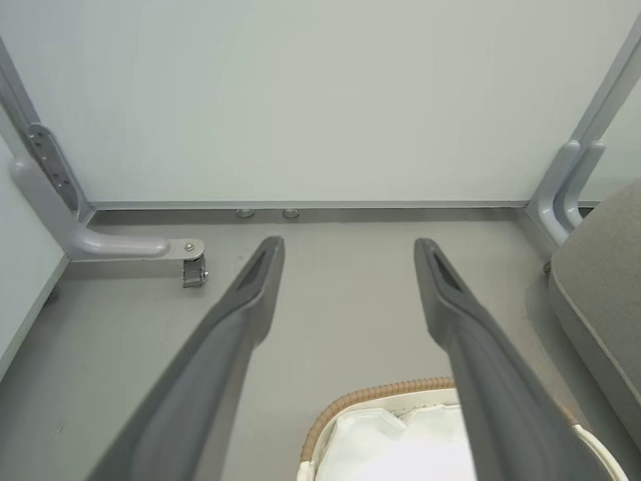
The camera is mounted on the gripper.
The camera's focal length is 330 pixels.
camera to the surface at (x=25, y=369) distance pls
Give it in meters. A rough figure will do. Reply in plain English.
Answer:
That's 0.49 meters.
I need to know if the surface at (x=541, y=139) is closer than 1.5 meters to the camera.
Answer:
yes
Please verify whether the lens is less than 1.4 meters from the surface at (x=352, y=244).
Answer:
yes
Work out how far the surface at (x=39, y=205) is from the camera's viewpoint. Give it in meters. A rough figure will do. Reply in plain English.
Answer:
It's about 0.46 meters away.
Depth of the surface at (x=67, y=53) from the viewer in meters? A rough figure will do. Reply in plain English.
Answer:
Estimated at 0.44 meters.
